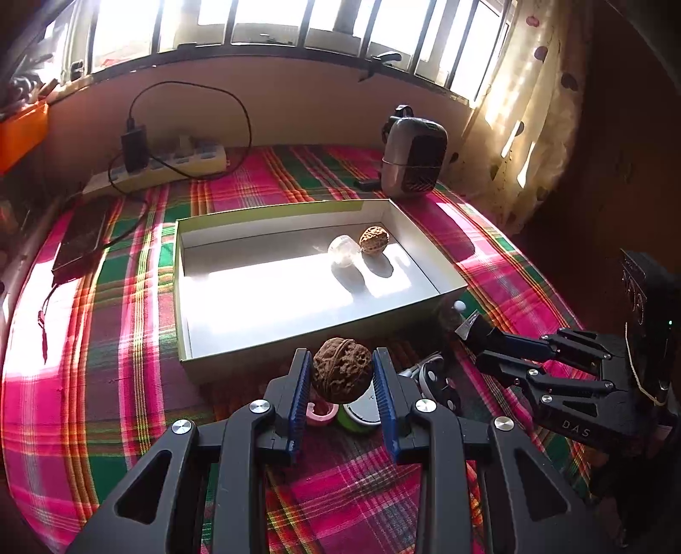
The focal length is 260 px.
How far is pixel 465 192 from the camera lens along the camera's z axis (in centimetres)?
73.4

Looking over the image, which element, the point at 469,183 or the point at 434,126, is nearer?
the point at 434,126

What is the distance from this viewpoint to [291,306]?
215 millimetres

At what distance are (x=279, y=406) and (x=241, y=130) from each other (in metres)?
0.52

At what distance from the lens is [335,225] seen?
30.0 centimetres

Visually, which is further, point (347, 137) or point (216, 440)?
point (347, 137)

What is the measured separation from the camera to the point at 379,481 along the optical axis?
135mm

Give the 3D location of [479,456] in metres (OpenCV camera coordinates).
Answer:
(0.043, 0.052, 0.061)

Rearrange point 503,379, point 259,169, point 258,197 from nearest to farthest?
point 503,379 < point 258,197 < point 259,169

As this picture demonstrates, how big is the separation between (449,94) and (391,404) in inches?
30.64

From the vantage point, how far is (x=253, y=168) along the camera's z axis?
386mm

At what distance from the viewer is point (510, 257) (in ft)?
1.20

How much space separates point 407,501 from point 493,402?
0.12 m

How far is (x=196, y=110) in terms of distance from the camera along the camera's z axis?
344 millimetres

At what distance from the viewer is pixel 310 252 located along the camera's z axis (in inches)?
10.30

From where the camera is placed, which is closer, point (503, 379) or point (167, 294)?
point (503, 379)

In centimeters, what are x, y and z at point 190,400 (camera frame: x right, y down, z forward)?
(-10.1, 7.5, 14.4)

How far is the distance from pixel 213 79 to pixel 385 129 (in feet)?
1.08

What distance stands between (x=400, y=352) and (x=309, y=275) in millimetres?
107

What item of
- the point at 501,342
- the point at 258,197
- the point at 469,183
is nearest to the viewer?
the point at 501,342

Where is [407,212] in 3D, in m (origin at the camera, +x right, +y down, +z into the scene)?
(0.101, -0.116, 0.375)

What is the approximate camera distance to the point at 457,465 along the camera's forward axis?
5.1cm

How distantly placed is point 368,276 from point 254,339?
0.13m
